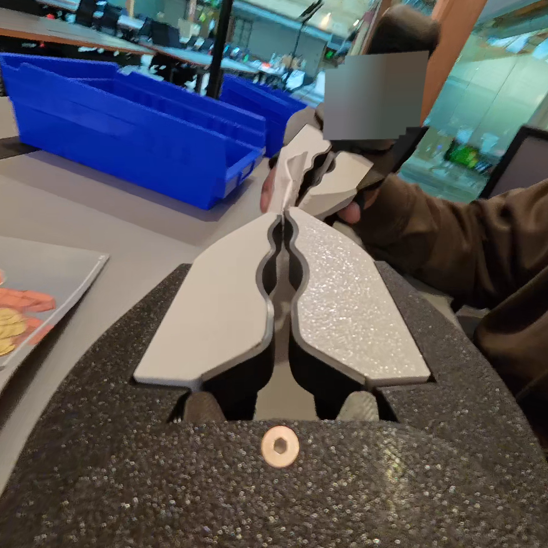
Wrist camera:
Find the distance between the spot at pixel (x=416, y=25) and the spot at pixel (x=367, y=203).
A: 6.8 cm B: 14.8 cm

B: 14.8 cm

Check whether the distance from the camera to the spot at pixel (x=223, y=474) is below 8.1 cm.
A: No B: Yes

B: Yes

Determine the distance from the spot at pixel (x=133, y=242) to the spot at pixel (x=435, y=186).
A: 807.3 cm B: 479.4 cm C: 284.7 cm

B: 479.4 cm

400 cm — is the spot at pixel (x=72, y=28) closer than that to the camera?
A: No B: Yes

B: Yes

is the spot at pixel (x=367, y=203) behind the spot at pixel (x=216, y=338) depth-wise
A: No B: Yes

B: Yes

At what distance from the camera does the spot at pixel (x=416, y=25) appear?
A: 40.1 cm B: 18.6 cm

B: 18.6 cm

